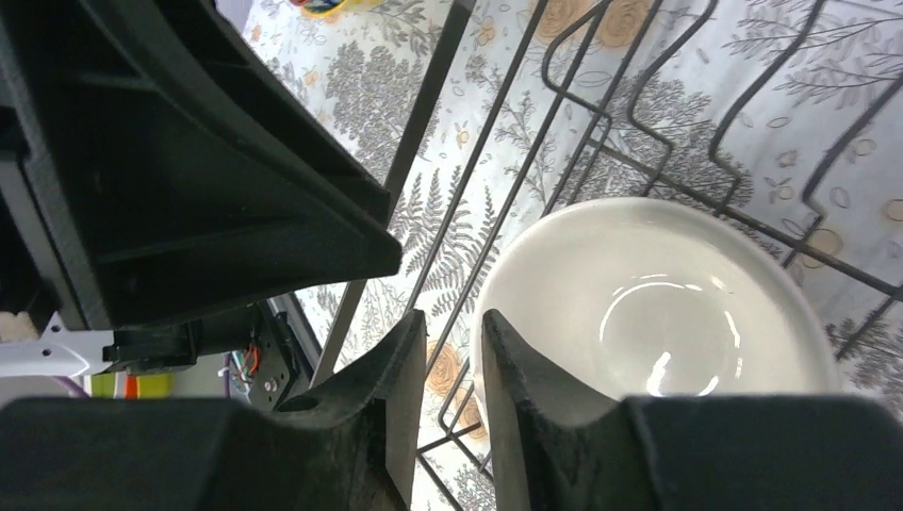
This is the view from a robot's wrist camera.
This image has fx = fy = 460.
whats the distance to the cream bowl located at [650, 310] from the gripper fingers 107 mm
